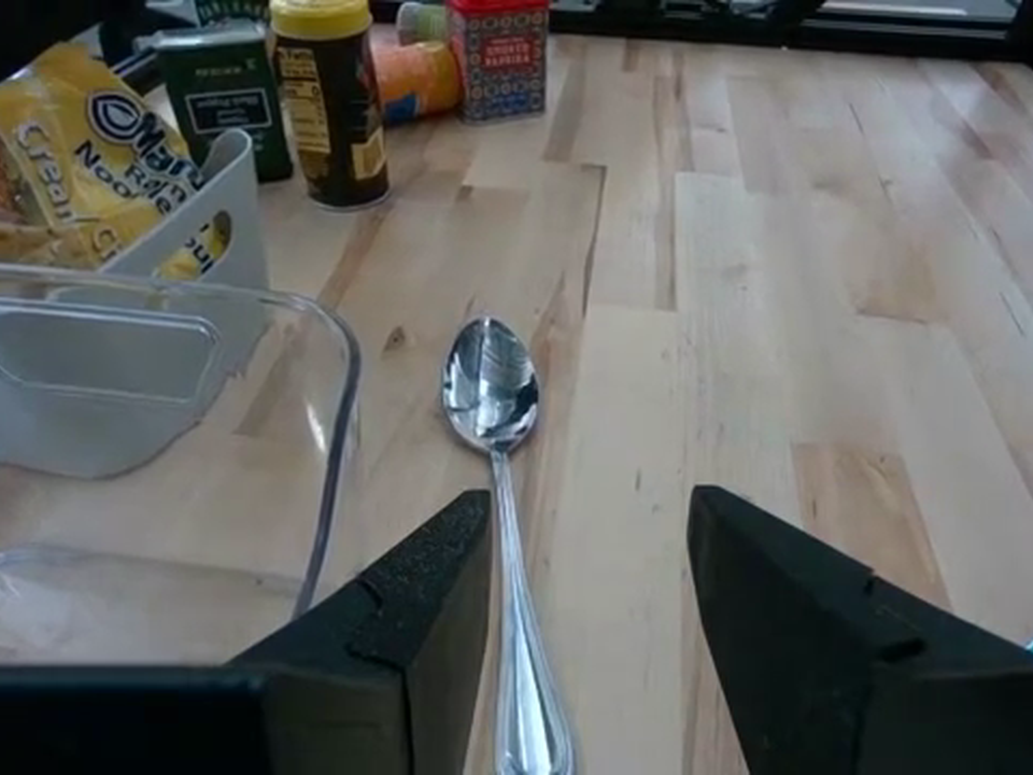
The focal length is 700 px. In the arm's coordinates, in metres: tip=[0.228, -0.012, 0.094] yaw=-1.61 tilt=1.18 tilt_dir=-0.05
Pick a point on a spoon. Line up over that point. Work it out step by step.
Spoon: pixel (491, 399)
Spot straight below the gripper: (560, 774)
Gap right in the picture ≈ -0.024 m
Gap up in the picture ≈ 0.129 m
Picture right, in the arm's axes = (cos(yaw), sin(yaw)) = (cos(-1.61), sin(-1.61)) = (-0.039, -0.999)
Picture up, in the arm's axes = (-sin(yaw), cos(yaw)) = (0.999, -0.039)
Move = gap right * picture right + gap up * picture up = -0.024 * (-0.039, -0.999) + 0.129 * (0.999, -0.039) = (0.130, 0.019) m
Goal = tip + move = (0.228, -0.012) + (0.130, 0.019) = (0.358, 0.007) m
Length of the move = sqrt(0.130^2 + 0.019^2) = 0.131 m
Lined up to begin with (within 0.02 m)? 0.131 >= 0.02, so no
